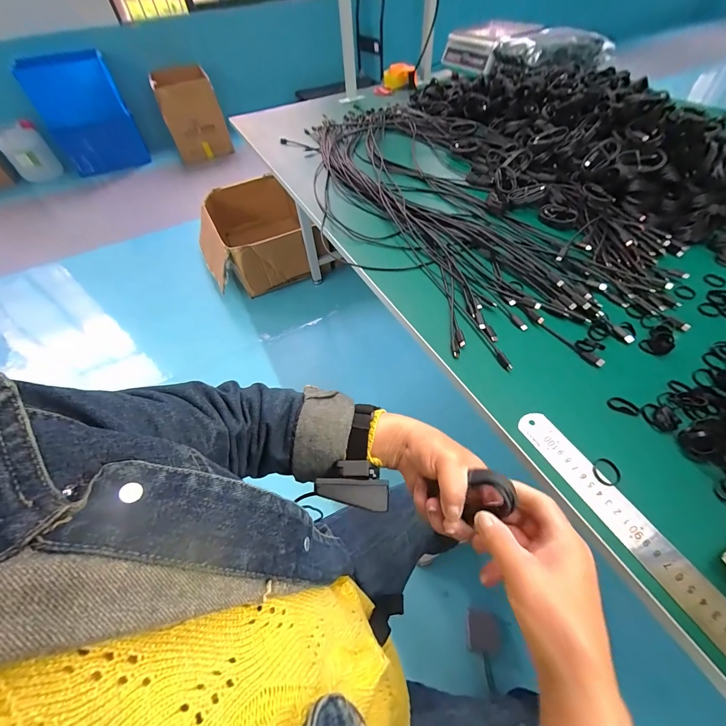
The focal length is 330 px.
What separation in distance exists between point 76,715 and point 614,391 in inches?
19.93

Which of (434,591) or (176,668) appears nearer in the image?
(176,668)

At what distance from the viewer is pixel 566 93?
910mm

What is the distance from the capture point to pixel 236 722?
0.439 ft

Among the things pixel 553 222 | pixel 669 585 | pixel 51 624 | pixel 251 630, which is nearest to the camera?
pixel 51 624

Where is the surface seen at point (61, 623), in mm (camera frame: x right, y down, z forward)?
(-100, 86, 108)

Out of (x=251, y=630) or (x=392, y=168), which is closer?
(x=251, y=630)

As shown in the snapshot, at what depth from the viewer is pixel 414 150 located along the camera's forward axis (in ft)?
3.104

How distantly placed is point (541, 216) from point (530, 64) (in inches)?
33.12

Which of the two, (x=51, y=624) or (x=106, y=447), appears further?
(x=106, y=447)

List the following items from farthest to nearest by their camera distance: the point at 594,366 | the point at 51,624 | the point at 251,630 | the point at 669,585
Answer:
the point at 594,366 → the point at 669,585 → the point at 251,630 → the point at 51,624

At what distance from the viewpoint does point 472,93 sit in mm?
1075

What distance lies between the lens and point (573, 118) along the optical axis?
779 mm

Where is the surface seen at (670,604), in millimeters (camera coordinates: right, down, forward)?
(265, 208, 281)

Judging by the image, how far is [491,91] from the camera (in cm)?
107.2

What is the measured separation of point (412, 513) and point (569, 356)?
0.341 m

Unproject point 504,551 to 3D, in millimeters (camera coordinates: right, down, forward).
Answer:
(99, 133, 229)

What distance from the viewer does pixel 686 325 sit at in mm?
454

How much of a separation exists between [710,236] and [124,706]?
2.941ft

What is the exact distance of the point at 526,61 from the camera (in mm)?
1081

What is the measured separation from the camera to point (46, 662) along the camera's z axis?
0.108m

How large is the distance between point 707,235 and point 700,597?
605 millimetres

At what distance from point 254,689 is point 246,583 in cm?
4.2
